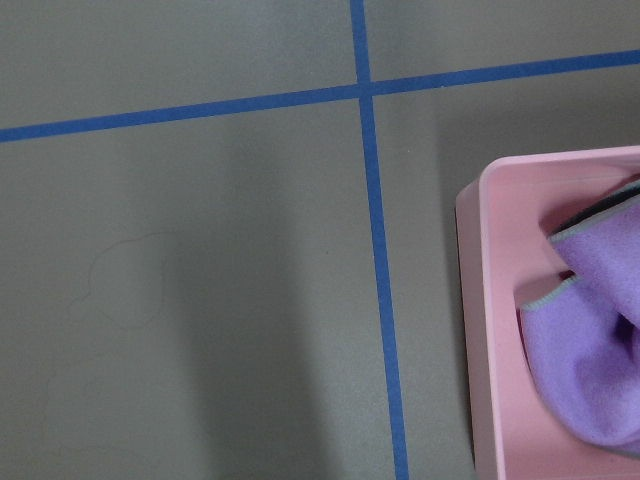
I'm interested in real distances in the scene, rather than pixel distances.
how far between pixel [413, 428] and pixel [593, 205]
around 21.1 cm
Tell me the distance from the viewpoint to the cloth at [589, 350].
around 33.0 cm
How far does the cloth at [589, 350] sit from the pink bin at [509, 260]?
around 8.4 cm
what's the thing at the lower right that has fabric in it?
it's a pink open-topped bin.
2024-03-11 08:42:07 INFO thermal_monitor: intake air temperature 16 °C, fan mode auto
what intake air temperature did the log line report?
it reported an intake air temperature of 16 °C.
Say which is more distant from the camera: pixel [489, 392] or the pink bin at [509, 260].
the pink bin at [509, 260]
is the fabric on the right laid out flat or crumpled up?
crumpled up
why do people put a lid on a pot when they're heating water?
a lid keeps the heat in, so the water boils faster.
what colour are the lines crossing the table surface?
the lines are blue.
